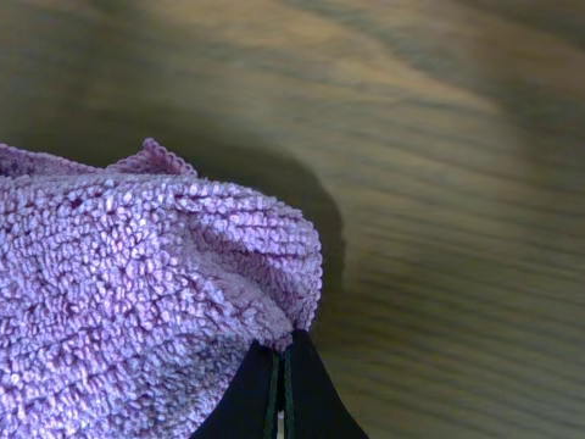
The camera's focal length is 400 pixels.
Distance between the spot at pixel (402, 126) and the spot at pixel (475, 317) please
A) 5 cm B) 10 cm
A
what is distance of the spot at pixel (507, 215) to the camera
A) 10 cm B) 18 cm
A
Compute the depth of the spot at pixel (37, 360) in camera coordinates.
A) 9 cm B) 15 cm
A
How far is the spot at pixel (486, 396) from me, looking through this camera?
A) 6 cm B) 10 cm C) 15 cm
B
